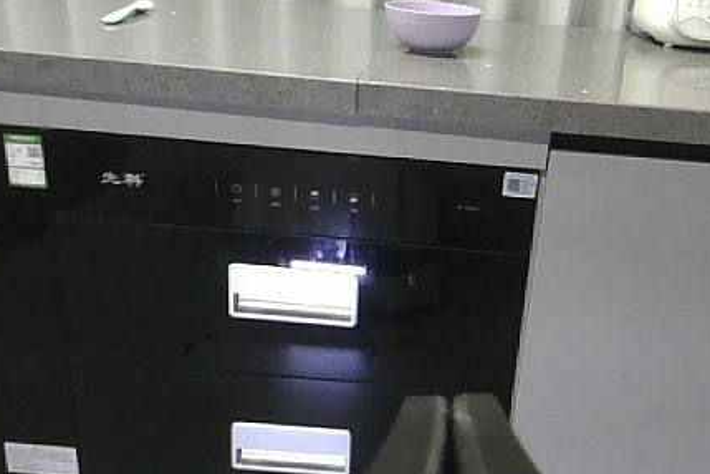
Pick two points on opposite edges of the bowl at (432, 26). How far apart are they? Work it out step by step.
True size ≈ 11.8 cm
Opposite edges: (389, 26), (477, 26)
Size in pixels = 477 − 389 = 88 px
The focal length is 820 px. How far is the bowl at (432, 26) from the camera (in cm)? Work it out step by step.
Depth = focal length × true size ÷ size in pixels = 820 × 11.8 ÷ 88 = 110.0 cm
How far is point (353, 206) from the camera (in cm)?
101.1
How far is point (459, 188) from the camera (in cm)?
99.7
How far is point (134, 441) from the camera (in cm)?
116.7
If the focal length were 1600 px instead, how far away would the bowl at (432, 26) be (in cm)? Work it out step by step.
Depth = focal length × true size ÷ size in pixels = 1600 × 11.8 ÷ 88 = 214.5 cm
